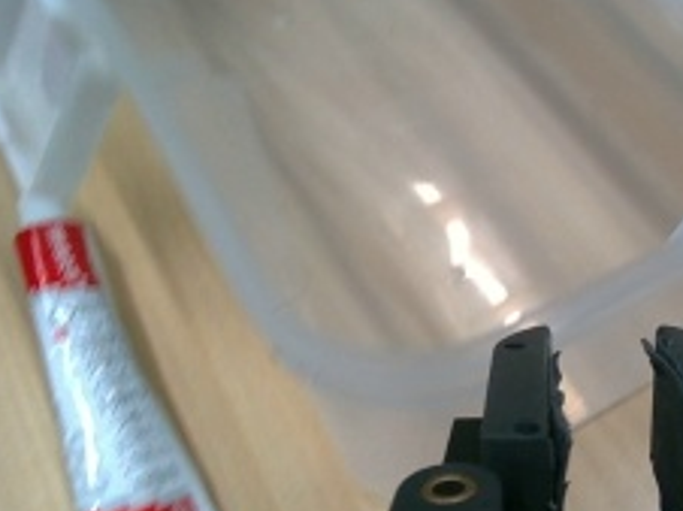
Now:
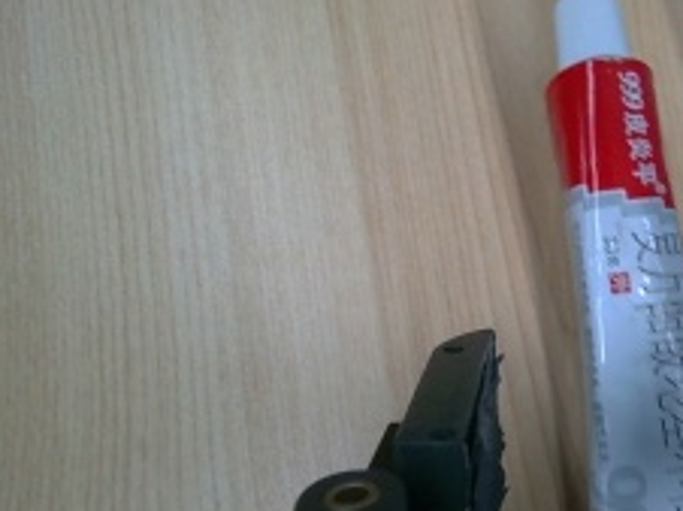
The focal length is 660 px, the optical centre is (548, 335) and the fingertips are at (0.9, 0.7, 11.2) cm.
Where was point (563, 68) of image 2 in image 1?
[23, 234]
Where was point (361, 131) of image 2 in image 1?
out of view
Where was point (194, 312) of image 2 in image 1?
out of view
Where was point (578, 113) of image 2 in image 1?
[28, 252]
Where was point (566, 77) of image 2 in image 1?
[21, 237]
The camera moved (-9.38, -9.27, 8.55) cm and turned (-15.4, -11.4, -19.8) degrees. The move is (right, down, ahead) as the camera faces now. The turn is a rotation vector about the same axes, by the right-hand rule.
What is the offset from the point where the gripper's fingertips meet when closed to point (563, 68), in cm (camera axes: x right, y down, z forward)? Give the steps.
Same point in image 1: (23, 234)
Lens distortion: small
Corrected for the turn = (23, 234) rotated by (15.4, 11.4, 19.8) degrees = (256, -86)
Disparity in x = 256 - 563 = -307 px
Pixels from centre = 256 - 548 = -292 px
Depth = (focal length * move right - pixels from centre * move ahead) / disparity = (660 * (-9.38) - (-292) * 8.55) / (-307) = (-6190.8 - (-2496.6)) / (-307) = -3694.2 / (-307) = 12.0 cm
Right of the camera = (x - centre x) * depth / focal length = (563 - 548) * 12.0 / 660 = 0.3 cm
Down from the camera = (y - centre y) * depth / focal length = (68 - 335) * 12.0 / 660 = -4.9 cm
Offset = (right, down, depth) - fingertips = (0.3, -4.9, 12.0) - (0.9, 0.7, 11.2) = (-0.6, -5.6, 0.8) cm
Between the fingers? no
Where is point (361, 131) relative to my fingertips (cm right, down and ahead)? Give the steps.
Same point in image 1: out of view, so can't triangulate
Estimated depth ~ 13.7 cm
Right of the camera = (x - centre x) * depth / focal length = (361 - 548) * 13.7 / 660 = -3.9 cm
Down from the camera = (y - centre y) * depth / focal length = (131 - 335) * 13.7 / 660 = -4.2 cm
Offset = (right, down, depth) - fingertips = (-3.9, -4.2, 13.7) - (0.9, 0.7, 11.2) = (-4.8, -4.9, 2.5) cm
Between the fingers? no
